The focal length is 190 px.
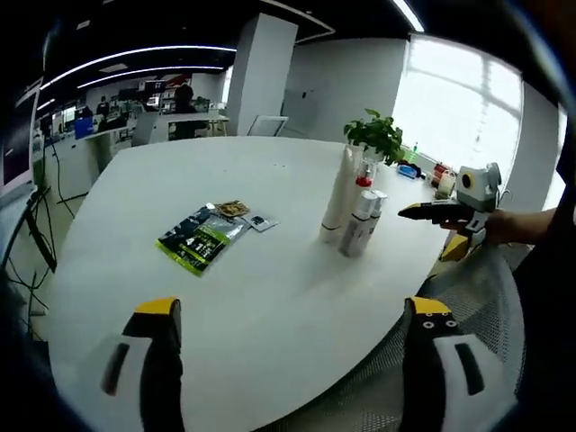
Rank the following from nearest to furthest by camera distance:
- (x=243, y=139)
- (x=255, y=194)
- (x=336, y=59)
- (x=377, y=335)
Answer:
1. (x=377, y=335)
2. (x=255, y=194)
3. (x=243, y=139)
4. (x=336, y=59)

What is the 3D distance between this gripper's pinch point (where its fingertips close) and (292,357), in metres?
0.125

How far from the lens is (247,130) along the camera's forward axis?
2.760 metres

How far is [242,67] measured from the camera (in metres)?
2.206

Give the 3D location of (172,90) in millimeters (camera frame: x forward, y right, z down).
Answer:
(3385, -3095, -3225)

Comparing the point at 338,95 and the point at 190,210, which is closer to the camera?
the point at 190,210

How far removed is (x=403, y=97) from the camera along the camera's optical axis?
6.203 feet

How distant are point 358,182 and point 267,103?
297.6 centimetres

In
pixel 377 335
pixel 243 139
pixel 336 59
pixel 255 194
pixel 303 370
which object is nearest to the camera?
pixel 303 370

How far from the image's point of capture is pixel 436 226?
0.540 m

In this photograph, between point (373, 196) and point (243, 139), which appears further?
point (243, 139)

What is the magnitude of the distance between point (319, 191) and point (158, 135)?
2104 millimetres

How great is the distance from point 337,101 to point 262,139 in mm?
2282

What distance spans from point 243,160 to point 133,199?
43.2 centimetres

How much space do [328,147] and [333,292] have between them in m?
1.215

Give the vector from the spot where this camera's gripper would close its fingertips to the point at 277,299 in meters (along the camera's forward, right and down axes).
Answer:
(0.120, -0.017, 0.065)

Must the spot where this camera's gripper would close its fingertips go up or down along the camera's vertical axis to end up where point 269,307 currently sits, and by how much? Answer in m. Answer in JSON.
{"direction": "down", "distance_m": 0.072}

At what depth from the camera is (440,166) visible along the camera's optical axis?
1.102 m

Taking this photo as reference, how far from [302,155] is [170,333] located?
36.47 inches

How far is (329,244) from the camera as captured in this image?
14.42 inches

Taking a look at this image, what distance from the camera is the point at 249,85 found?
2.324 meters

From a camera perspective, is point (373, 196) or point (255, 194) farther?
point (255, 194)

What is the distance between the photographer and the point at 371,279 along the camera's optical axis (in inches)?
11.82

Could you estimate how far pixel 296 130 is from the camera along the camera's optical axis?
3520mm

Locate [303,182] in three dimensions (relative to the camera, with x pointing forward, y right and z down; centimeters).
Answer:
(61.1, 3.8, -10.7)

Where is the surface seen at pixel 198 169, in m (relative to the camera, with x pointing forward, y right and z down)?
(0.561, -0.308, -0.150)

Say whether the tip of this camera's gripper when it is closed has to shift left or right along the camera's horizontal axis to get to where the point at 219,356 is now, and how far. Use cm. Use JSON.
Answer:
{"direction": "left", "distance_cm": 7.9}
